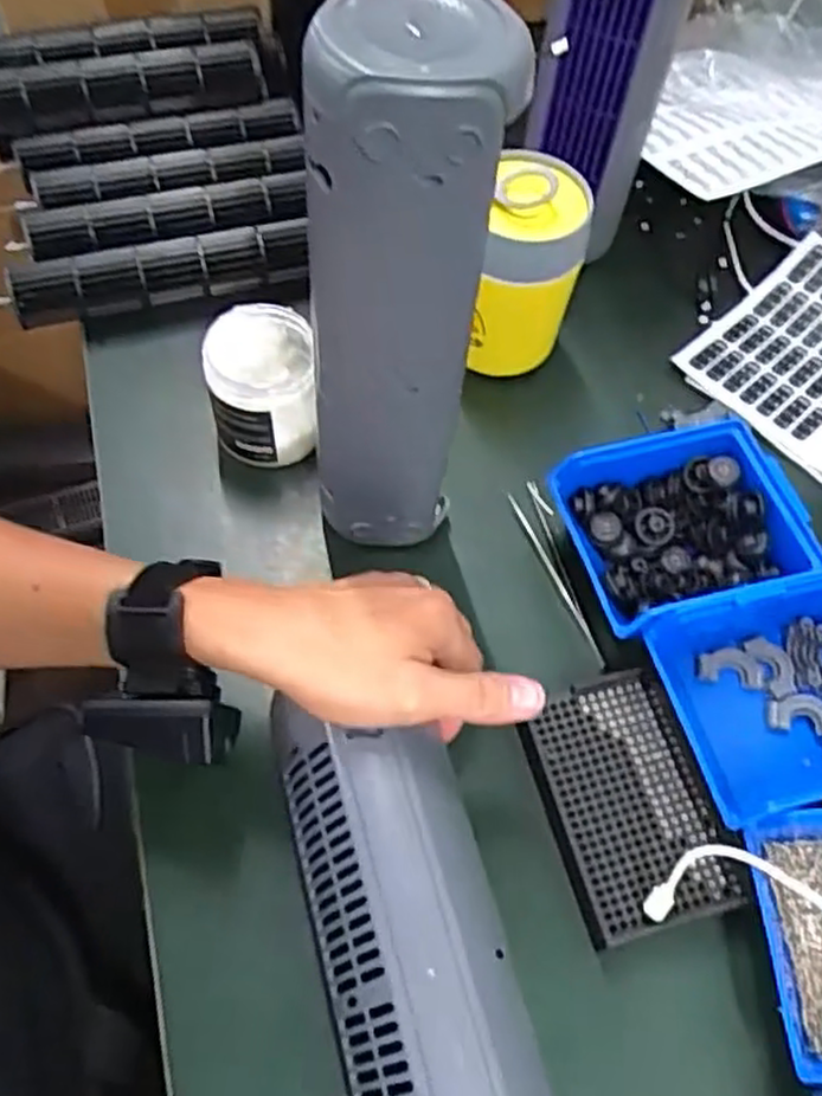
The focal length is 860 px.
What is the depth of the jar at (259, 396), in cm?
57.4
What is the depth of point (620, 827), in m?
0.467
